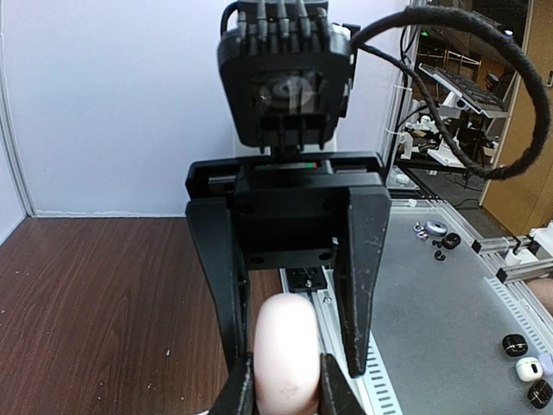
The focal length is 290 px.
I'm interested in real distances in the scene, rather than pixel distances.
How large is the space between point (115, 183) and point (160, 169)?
135 millimetres

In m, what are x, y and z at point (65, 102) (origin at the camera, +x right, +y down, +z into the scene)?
(-0.527, -0.274, 0.530)

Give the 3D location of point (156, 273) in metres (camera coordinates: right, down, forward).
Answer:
(-0.237, 0.107, 0.502)

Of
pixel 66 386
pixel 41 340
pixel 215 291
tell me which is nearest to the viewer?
pixel 215 291

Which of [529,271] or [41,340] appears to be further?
[529,271]

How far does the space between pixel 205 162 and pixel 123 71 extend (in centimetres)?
57.2

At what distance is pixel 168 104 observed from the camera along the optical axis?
22.89 inches

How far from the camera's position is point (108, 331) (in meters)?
0.379

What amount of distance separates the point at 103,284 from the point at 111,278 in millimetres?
20

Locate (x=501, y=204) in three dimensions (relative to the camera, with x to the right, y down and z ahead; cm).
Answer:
(209.0, -11.3, 226.1)

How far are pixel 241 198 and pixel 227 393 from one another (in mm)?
87

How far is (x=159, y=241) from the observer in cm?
58.4

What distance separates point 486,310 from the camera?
18.22 inches

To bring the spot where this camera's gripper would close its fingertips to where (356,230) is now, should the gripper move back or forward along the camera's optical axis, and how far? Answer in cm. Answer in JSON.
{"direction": "forward", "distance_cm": 3.2}

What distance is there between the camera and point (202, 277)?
51.0 centimetres

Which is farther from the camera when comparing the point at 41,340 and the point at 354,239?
the point at 41,340

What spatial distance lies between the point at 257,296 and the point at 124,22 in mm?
629

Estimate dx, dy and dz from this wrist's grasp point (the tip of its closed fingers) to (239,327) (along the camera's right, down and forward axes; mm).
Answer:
(-19, -9, 17)

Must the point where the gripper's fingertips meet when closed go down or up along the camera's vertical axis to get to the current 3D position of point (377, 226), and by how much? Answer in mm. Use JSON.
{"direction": "up", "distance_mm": 49}

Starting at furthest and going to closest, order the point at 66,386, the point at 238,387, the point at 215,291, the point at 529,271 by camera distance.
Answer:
the point at 529,271 → the point at 66,386 → the point at 215,291 → the point at 238,387

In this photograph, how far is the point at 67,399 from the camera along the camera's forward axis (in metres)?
0.267

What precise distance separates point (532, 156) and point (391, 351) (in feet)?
1.274

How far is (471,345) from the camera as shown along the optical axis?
1.304 feet

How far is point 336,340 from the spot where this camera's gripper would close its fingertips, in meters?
0.357

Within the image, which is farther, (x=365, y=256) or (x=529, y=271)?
(x=529, y=271)

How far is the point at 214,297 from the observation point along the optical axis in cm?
11.3

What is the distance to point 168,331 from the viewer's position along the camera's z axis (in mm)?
402
